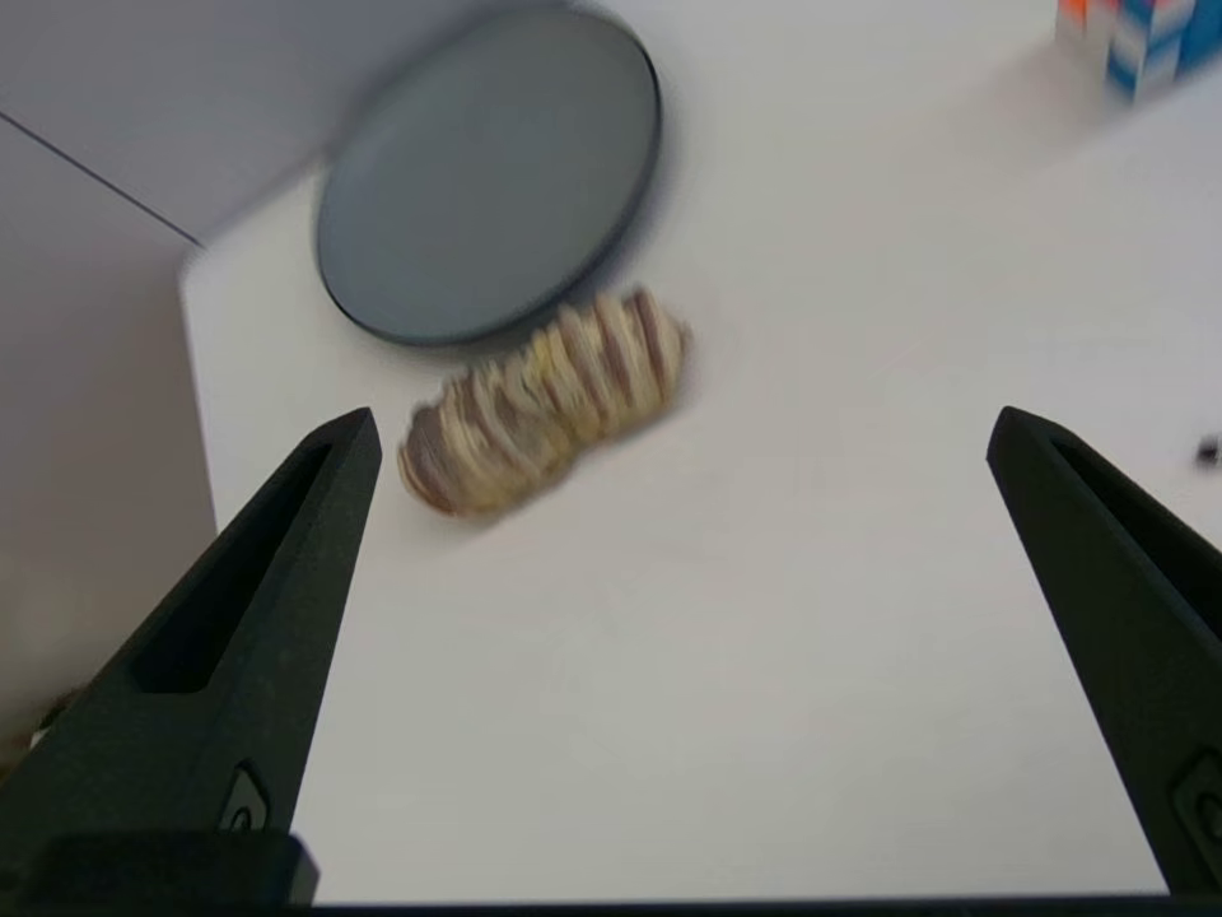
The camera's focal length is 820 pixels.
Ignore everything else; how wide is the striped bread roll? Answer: Probably around 5.8 centimetres.
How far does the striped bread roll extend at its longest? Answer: Maybe 15.0 centimetres.
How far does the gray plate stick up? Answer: Its top is 2.4 centimetres up.
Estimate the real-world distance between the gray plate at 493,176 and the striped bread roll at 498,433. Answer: It's about 18.4 centimetres.
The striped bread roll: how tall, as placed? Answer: It's 4.5 centimetres tall.
